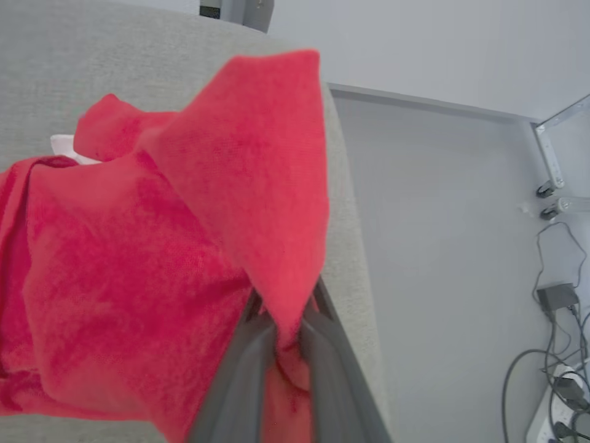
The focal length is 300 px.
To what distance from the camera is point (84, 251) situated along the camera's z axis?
5.09 inches

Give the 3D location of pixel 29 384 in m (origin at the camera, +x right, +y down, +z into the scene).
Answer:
(-0.135, 0.083, 0.145)

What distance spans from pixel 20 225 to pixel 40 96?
141 mm

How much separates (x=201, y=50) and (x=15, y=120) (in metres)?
0.18

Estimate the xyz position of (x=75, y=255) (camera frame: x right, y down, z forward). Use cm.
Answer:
(-9.8, 1.5, 13.0)

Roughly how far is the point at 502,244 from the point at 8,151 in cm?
105.6

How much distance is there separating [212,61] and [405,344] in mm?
669

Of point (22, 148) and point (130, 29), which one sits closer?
point (22, 148)

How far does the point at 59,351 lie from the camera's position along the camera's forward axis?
125mm

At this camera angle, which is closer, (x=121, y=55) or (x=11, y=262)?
(x=11, y=262)

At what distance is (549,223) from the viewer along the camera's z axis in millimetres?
962

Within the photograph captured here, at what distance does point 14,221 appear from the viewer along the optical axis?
14.9cm

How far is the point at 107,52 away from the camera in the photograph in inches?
10.52

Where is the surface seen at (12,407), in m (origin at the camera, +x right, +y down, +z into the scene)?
(-0.143, 0.094, 0.143)

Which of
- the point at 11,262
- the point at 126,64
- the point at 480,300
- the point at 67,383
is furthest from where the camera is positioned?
the point at 480,300

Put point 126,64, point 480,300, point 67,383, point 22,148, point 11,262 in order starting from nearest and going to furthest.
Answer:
point 67,383 < point 11,262 < point 22,148 < point 126,64 < point 480,300

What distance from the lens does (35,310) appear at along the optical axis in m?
0.13

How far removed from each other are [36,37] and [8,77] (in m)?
0.05

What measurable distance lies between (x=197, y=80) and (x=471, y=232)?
83.8 cm

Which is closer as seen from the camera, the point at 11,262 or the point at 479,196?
the point at 11,262

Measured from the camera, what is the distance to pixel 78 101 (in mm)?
238

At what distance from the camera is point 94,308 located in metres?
0.13

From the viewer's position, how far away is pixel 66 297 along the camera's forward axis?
0.13 meters
